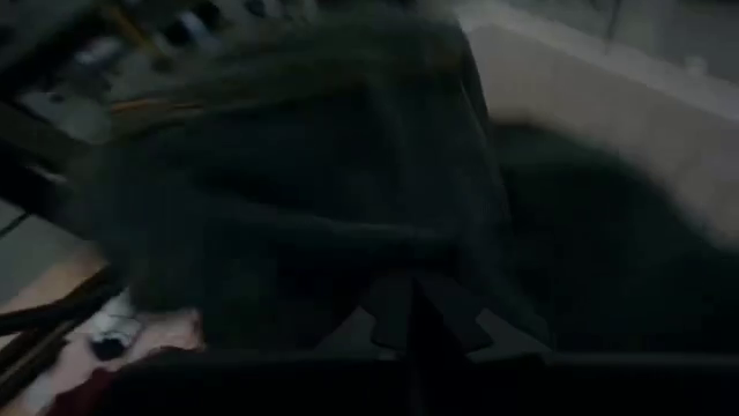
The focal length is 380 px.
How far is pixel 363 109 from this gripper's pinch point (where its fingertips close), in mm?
61

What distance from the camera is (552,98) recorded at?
0.297 m

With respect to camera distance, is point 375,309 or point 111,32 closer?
point 375,309

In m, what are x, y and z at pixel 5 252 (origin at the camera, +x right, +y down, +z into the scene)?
(-1.897, 0.220, 1.926)

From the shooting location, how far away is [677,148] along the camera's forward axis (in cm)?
23.5

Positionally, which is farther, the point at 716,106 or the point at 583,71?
the point at 583,71

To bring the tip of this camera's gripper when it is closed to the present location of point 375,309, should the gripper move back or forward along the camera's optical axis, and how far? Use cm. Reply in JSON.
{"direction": "back", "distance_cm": 3.6}

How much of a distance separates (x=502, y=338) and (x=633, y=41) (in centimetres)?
209.4

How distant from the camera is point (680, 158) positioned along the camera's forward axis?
0.237 metres

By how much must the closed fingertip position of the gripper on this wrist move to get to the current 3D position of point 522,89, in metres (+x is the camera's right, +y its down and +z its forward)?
(0.116, -0.119, 0.202)

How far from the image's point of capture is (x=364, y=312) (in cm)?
7.2

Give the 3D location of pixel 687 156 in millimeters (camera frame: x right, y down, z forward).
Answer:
(198, -33, 232)

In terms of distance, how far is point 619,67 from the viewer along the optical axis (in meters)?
0.244

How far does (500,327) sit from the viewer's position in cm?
6.6

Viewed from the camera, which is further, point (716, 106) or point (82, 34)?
point (82, 34)

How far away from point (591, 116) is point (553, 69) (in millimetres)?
45

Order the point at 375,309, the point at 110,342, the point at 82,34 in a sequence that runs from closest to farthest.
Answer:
the point at 375,309
the point at 110,342
the point at 82,34

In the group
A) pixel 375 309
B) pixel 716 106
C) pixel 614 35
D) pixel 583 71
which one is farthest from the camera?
pixel 614 35

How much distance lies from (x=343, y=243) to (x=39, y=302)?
701 millimetres

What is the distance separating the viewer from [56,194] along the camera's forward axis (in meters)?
0.755

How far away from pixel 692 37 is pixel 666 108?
189.0 centimetres

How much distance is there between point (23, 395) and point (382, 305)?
0.671 m

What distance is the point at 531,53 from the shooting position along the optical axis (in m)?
0.282

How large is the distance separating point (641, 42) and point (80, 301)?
2120 millimetres

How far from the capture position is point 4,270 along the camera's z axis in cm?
185.0

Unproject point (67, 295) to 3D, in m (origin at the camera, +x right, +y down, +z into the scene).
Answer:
(-0.468, 0.131, 0.572)

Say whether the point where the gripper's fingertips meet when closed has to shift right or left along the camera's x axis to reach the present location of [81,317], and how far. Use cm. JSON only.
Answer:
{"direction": "left", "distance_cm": 40.3}
